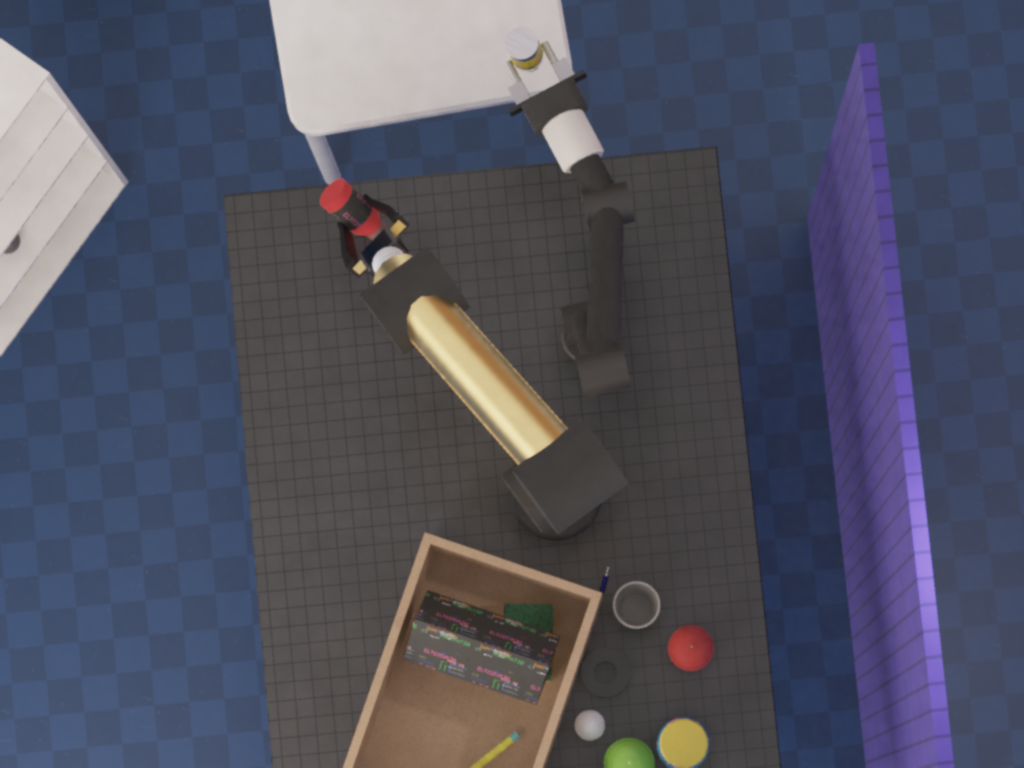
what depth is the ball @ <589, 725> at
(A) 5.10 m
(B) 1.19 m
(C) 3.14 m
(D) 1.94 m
(A)
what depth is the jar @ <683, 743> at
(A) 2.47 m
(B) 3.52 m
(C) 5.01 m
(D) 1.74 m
(C)
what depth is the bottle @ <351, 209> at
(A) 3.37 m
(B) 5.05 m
(B)
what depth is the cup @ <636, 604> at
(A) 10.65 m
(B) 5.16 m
(B)
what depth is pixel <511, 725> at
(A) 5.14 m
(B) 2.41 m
(A)
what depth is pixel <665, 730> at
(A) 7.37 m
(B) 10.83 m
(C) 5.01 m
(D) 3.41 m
(C)
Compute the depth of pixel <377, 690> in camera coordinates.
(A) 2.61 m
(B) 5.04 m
(B)
